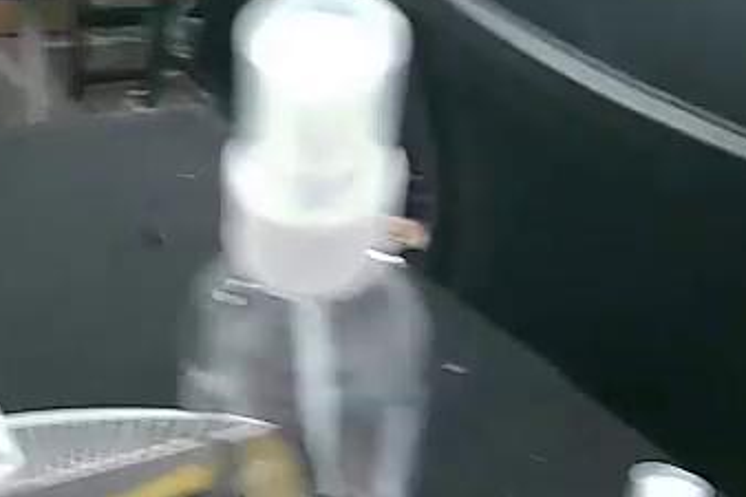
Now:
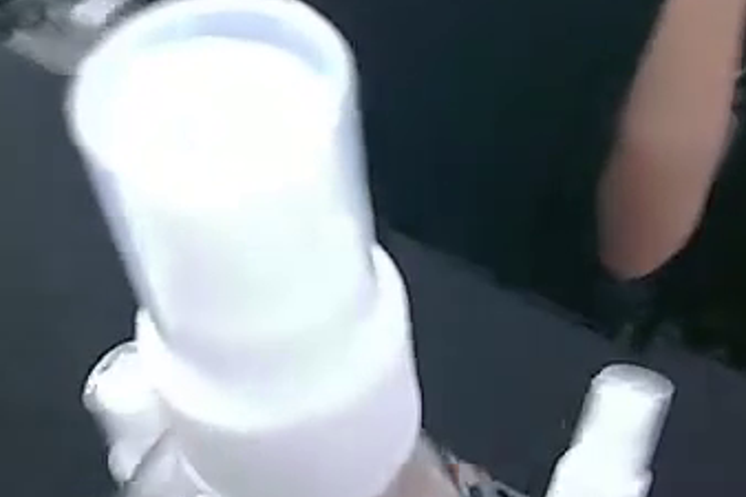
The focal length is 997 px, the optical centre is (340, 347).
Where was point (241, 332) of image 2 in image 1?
moved
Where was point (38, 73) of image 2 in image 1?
hidden
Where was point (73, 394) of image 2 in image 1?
out of view
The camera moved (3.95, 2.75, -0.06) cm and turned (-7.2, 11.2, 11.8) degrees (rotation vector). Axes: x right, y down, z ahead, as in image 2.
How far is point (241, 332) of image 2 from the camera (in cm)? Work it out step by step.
Match in image 1: it moved, so can't triangulate
Depth ≈ 8.4 cm
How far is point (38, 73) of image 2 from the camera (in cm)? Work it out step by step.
Match in image 1: hidden, so can't triangulate
Depth ≈ 60.4 cm
